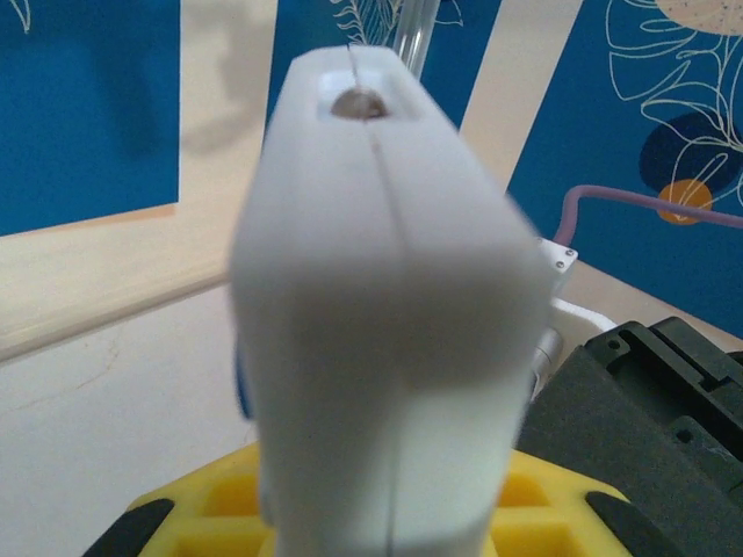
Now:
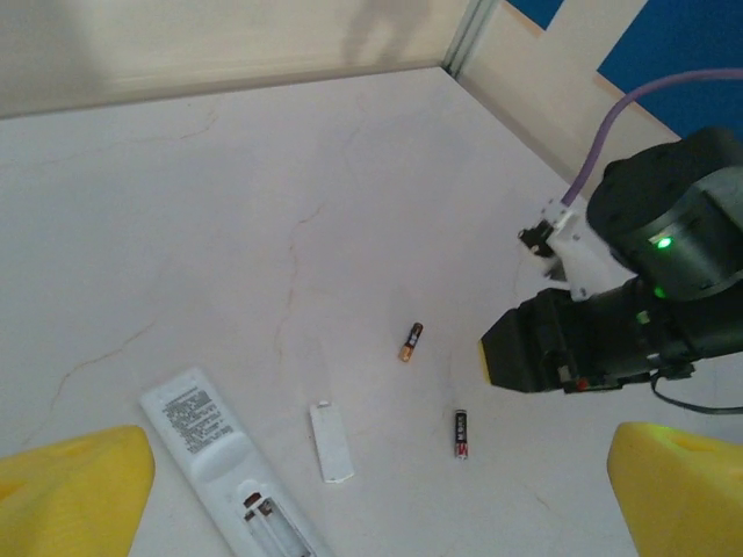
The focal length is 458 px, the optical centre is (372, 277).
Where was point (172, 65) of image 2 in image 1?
[64, 308]
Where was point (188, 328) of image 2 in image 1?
out of view
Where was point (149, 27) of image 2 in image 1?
[32, 279]
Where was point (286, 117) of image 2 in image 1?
[199, 332]
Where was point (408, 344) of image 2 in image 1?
out of view
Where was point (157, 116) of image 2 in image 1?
[47, 369]
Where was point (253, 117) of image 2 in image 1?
[162, 341]
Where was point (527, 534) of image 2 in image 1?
out of view
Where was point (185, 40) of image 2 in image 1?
[76, 280]
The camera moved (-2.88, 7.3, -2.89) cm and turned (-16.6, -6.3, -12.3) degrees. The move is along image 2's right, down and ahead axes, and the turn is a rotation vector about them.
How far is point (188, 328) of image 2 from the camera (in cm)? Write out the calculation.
Same point in image 1: out of view, so can't triangulate
Depth by eye ≈ 38.2 cm
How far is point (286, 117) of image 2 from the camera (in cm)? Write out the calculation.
Same point in image 1: (199, 332)
Lens distortion: small
Corrected for the turn = (199, 332) rotated by (16.6, 6.3, 12.3) degrees = (258, 167)
Shift in y = 167 - 117 = 50 px
Pixels from centre = 167 - 277 = -110 px
Depth = (focal length × move down - pixels from centre × move ahead) / shift = (458 × 7.3 - (-110) × (-2.89)) / 50 = (3343.4 - 317.9) / 50 = 3025.5 / 50 = 60.5 cm
